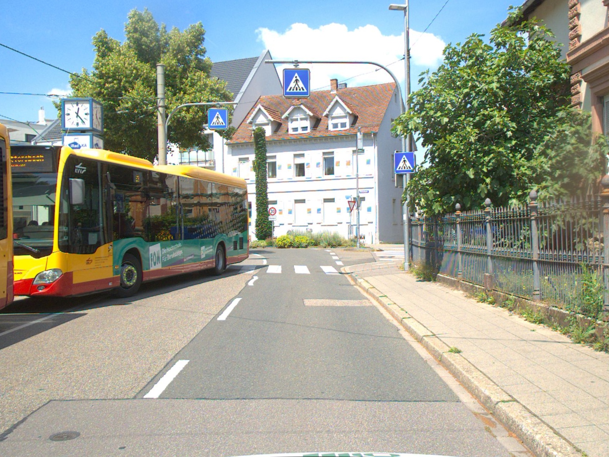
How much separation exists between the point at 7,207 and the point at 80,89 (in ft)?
74.4

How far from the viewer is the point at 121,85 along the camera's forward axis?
28.1 meters

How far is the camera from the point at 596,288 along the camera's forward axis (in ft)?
22.1

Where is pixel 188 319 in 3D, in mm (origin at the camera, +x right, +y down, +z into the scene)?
(-1895, 1408, 10079)

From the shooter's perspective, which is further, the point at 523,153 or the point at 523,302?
the point at 523,153

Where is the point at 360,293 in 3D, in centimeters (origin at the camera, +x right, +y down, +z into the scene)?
(129, 143, 1417)

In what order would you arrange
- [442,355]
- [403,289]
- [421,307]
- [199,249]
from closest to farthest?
[442,355], [421,307], [403,289], [199,249]

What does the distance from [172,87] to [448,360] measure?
26.5 m

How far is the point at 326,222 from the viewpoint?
164ft

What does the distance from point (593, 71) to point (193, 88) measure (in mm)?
20793

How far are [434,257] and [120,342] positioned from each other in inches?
352

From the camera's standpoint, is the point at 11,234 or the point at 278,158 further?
the point at 278,158

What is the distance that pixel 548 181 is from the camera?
41.3 feet

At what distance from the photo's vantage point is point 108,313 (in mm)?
10824

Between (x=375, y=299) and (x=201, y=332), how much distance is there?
5.06m

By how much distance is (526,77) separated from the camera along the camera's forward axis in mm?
13950

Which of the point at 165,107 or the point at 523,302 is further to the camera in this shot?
the point at 165,107

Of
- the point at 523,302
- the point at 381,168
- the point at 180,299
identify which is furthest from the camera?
the point at 381,168

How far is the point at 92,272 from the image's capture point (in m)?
11.9

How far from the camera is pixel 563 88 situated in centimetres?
1661

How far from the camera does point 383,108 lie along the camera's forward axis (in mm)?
50539

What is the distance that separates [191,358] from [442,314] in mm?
4420

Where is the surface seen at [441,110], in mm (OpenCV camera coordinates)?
(3061, -2509, 13659)
